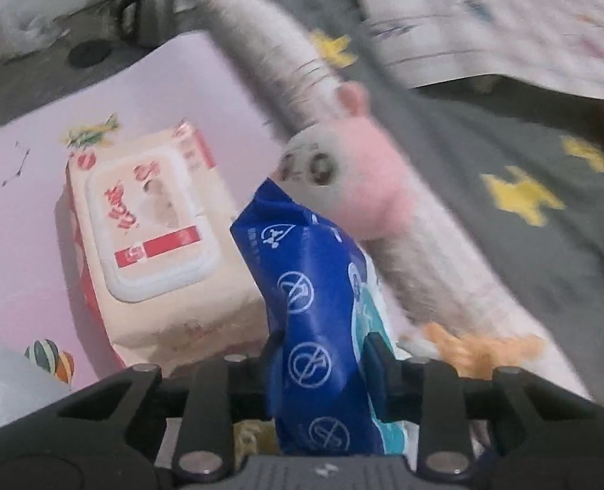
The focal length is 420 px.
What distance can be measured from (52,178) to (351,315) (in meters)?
0.330

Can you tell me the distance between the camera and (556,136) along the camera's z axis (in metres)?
0.425

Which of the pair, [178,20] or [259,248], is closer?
[259,248]

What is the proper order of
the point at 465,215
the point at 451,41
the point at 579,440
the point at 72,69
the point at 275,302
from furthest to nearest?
the point at 72,69
the point at 451,41
the point at 465,215
the point at 275,302
the point at 579,440

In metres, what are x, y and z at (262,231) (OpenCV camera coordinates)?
(-0.014, -0.005, 0.153)

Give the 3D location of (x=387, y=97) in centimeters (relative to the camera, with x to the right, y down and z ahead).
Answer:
(7.5, -13.2, 35.8)

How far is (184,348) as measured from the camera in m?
0.248

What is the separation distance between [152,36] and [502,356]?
135.2 cm

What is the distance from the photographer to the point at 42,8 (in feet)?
3.955

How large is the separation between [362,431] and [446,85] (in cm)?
39.8

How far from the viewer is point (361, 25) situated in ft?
1.439

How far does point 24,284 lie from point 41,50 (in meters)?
1.349

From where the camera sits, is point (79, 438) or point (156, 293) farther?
point (156, 293)

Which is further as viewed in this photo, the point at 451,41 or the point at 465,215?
the point at 451,41

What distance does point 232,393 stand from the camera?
0.090 meters

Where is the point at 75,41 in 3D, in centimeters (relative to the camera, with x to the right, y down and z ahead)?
(-80.5, -71.1, 121.3)

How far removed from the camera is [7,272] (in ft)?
0.926

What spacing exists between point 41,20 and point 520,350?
5.587 feet

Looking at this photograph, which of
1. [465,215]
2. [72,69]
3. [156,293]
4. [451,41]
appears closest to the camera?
[156,293]

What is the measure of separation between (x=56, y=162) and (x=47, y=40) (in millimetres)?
1245

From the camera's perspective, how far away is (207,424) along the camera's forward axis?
7.2cm

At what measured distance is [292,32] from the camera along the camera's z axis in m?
0.382

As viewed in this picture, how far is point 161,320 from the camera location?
0.794ft
